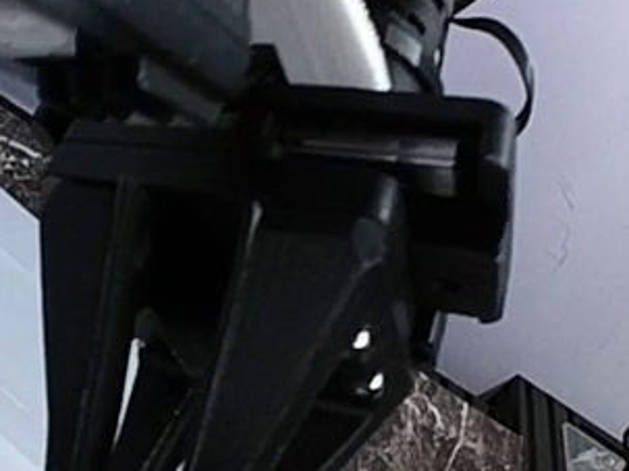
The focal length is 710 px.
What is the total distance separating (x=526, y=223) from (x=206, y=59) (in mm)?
532

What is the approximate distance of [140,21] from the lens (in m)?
0.07

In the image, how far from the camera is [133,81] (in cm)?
7.9

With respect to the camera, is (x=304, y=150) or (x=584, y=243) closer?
(x=304, y=150)

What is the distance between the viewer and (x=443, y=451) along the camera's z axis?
1.708 ft

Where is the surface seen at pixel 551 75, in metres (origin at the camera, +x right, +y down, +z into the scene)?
(0.183, -0.118, 0.517)

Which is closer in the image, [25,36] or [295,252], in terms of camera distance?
[25,36]

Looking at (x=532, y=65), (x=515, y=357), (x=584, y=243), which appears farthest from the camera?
(x=515, y=357)

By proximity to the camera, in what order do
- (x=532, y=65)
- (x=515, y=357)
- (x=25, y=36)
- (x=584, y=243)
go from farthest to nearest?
1. (x=515, y=357)
2. (x=584, y=243)
3. (x=532, y=65)
4. (x=25, y=36)

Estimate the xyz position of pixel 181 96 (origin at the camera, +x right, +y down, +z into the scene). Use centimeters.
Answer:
(-1.6, -1.7, 8.6)

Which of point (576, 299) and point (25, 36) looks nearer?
point (25, 36)

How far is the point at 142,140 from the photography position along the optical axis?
13.0cm

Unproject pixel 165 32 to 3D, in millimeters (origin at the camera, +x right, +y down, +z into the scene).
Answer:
(-16, -22, 74)

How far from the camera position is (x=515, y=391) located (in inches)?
25.24

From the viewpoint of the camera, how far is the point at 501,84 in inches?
20.74

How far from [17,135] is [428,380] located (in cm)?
37.7

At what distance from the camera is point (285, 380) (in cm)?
11.0

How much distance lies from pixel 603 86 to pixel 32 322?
43.9cm

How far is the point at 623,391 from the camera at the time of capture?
0.65m

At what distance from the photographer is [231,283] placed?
11.4 centimetres

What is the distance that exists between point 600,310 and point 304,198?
22.18 inches

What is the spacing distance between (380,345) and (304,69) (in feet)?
0.17
